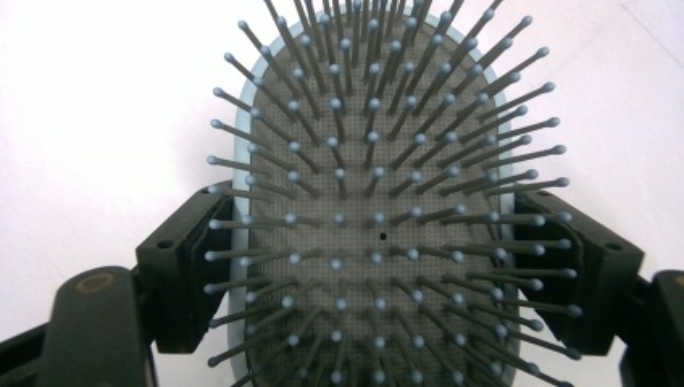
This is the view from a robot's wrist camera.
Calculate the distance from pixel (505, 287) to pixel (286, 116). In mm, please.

About 63 millimeters.

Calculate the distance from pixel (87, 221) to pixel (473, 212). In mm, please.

About 141 millimeters.

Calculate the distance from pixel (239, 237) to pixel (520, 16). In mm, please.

About 162 millimeters.

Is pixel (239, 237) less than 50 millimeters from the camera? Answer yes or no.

No.

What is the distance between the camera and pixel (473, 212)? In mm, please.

About 84 millimeters.

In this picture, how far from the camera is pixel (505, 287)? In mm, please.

About 78 millimeters.

